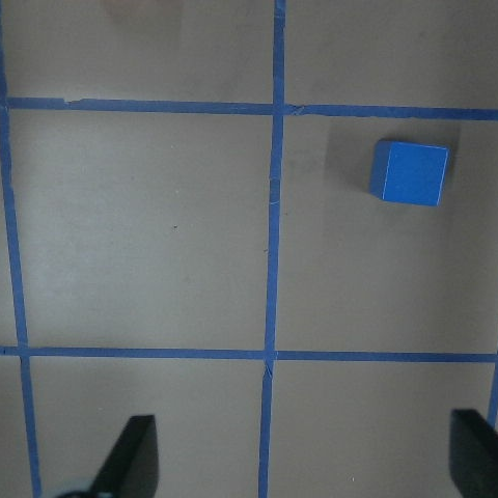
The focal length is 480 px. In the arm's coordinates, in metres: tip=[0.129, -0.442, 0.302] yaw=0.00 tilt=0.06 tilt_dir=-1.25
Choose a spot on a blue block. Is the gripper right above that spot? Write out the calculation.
Blue block: pixel (409, 170)
Going straight down, the gripper lands at: (271, 256)
Gap right in the image ≈ 0.114 m
Gap up in the image ≈ 0.078 m
Image right, in the arm's axes = (cos(yaw), sin(yaw)) = (cos(0.00), sin(0.00)) = (1.000, 0.000)
Image up, in the arm's axes = (-sin(yaw), cos(yaw)) = (0.000, 1.000)
Move = gap right * image right + gap up * image up = 0.114 * (1.000, 0.000) + 0.078 * (0.000, 1.000) = (0.114, 0.078) m
Goal = tip + move = (0.129, -0.442) + (0.114, 0.078) = (0.243, -0.364) m
Length of the move = sqrt(0.114^2 + 0.078^2) = 0.138 m
Lined up (within 0.02 m)? 0.138 >= 0.02, so no
